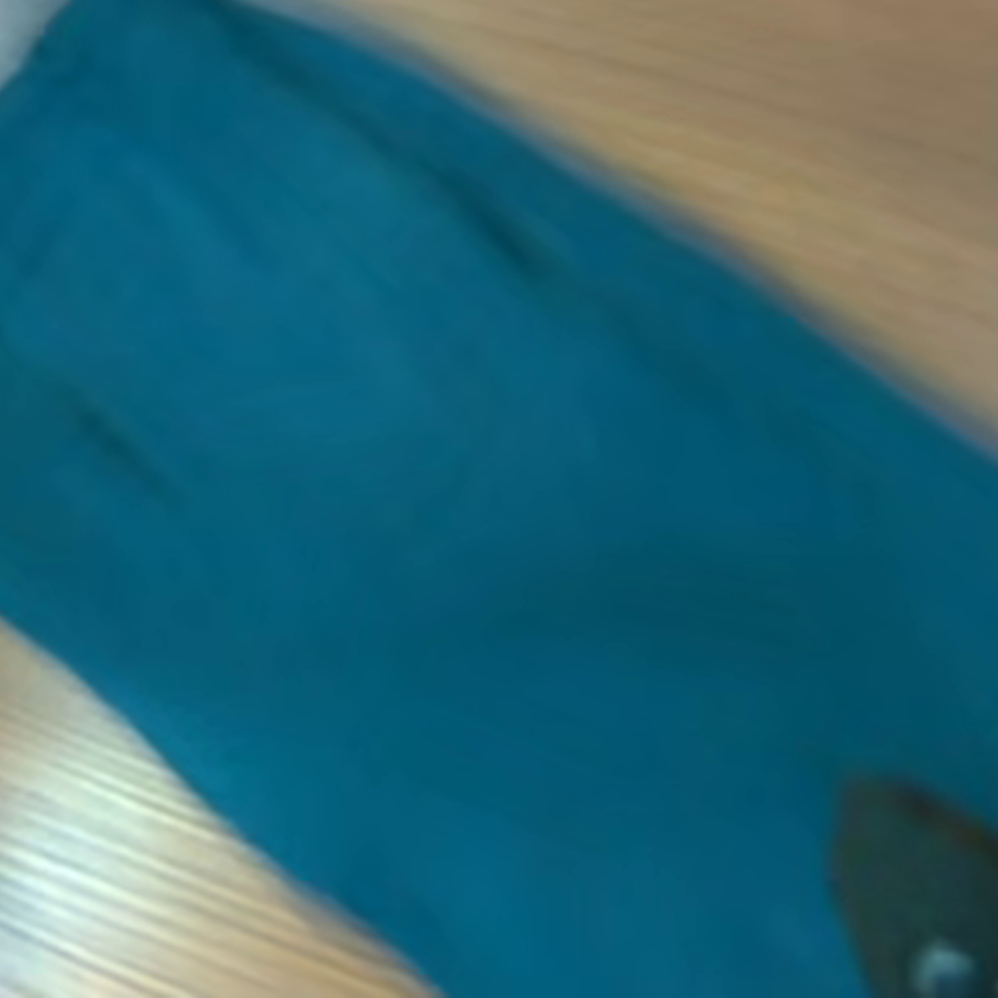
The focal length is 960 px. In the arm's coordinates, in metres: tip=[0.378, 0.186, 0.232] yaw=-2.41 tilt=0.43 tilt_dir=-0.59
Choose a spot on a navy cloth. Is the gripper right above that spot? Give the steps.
Navy cloth: pixel (521, 567)
Going straight down, the gripper lands at: (492, 555)
Offset right in the picture ≈ 0.009 m
Offset up in the picture ≈ -0.004 m
Picture right, in the arm's axes = (cos(yaw), sin(yaw)) = (cos(-2.41), sin(-2.41)) = (-0.744, -0.668)
Picture up, in the arm's axes = (-sin(yaw), cos(yaw)) = (0.668, -0.744)
Move = offset right × picture right + offset up × picture up = 0.009 × (-0.744, -0.668) + (-0.004) × (0.668, -0.744) = (-0.009, -0.003) m
Goal = tip + move = (0.378, 0.186) + (-0.009, -0.003) = (0.369, 0.183) m
Distance to move = √((-0.009)² + (-0.003)²) = 0.009 m
Lined up (within 0.02 m)? 0.009 < 0.02, so yes
